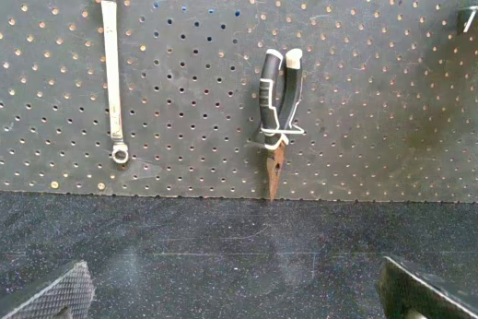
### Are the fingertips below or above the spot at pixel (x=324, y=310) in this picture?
above

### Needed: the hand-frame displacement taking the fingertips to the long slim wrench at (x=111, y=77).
13.1 cm left, 2.1 cm up and 22.6 cm forward

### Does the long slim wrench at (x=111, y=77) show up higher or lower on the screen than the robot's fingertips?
higher

